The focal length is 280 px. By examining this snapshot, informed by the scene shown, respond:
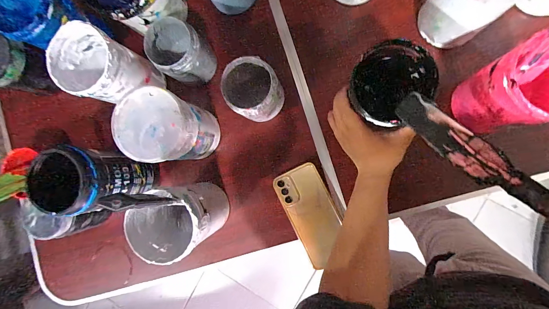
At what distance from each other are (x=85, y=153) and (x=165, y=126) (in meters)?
0.112

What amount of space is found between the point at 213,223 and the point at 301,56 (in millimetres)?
306

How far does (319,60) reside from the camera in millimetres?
467

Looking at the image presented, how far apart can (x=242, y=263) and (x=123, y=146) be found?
117.5cm

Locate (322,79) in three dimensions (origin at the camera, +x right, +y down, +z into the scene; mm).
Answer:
(80, -125, 464)

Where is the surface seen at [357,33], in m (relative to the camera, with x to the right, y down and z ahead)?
(0.135, -0.198, 0.457)

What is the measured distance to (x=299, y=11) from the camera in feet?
1.567

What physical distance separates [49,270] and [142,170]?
0.341 m

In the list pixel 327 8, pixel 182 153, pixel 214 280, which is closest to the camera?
pixel 182 153

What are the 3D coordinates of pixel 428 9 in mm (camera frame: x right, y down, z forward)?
(219, -206, 397)

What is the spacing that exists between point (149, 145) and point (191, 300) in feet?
3.748

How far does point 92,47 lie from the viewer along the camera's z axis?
1.402ft

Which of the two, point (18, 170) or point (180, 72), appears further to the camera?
point (18, 170)

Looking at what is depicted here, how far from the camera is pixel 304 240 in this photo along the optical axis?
0.459 m

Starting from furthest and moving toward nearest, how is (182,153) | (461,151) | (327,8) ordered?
(327,8) > (182,153) > (461,151)

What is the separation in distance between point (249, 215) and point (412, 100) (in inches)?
12.37

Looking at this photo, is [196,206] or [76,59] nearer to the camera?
[196,206]

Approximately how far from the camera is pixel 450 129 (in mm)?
294

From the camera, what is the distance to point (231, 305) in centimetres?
138.0

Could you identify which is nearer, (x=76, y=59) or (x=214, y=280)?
(x=76, y=59)

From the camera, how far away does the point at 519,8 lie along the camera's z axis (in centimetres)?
41.4

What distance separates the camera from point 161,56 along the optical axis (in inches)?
17.89

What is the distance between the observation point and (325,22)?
46.8 centimetres
